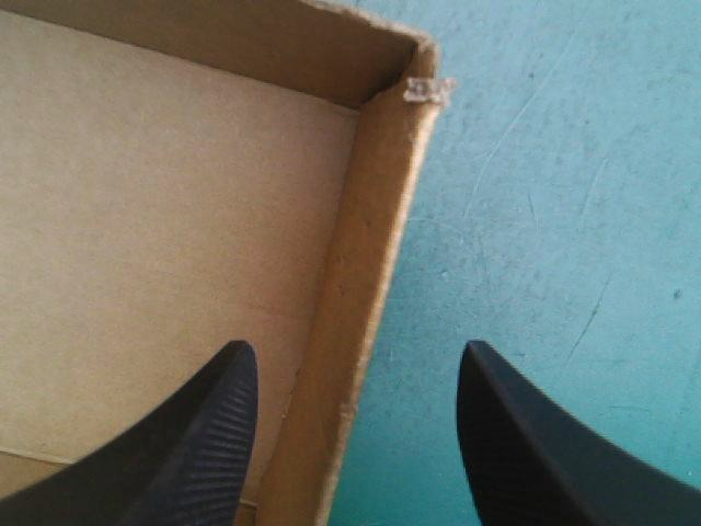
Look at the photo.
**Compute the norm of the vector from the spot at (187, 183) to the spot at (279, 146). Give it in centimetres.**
4.1

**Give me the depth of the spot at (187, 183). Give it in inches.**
8.8

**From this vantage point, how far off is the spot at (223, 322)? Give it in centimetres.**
22.8

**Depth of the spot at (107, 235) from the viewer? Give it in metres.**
0.223

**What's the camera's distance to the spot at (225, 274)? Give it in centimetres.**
22.7

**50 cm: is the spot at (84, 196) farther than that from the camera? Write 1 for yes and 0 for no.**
0

